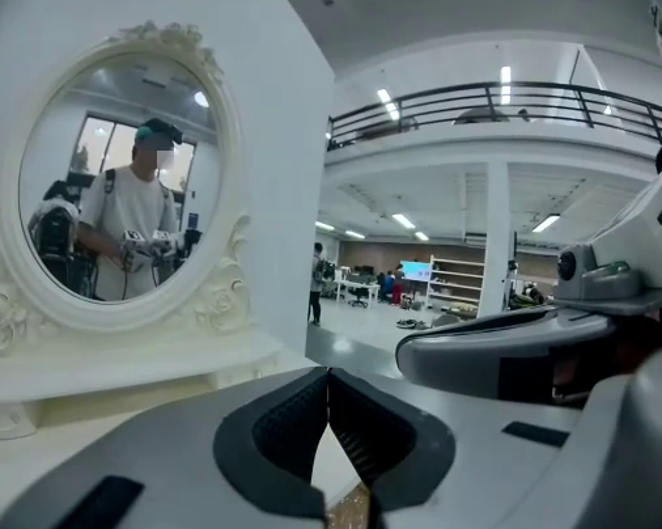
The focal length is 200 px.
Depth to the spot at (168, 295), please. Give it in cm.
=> 34.6 centimeters
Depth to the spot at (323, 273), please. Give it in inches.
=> 149.3 inches
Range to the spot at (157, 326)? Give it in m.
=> 0.330 meters
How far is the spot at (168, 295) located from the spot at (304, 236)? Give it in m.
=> 0.507 meters
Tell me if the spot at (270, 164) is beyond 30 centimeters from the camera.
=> yes
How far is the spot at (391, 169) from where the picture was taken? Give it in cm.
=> 250.5 centimeters
